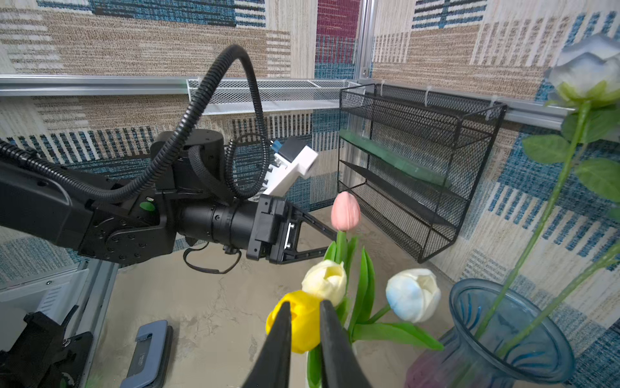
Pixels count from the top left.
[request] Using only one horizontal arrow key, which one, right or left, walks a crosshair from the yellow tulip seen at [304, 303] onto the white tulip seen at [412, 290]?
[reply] right
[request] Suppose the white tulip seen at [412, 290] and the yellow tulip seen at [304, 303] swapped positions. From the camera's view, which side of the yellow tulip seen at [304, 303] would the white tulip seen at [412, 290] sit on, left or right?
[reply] left
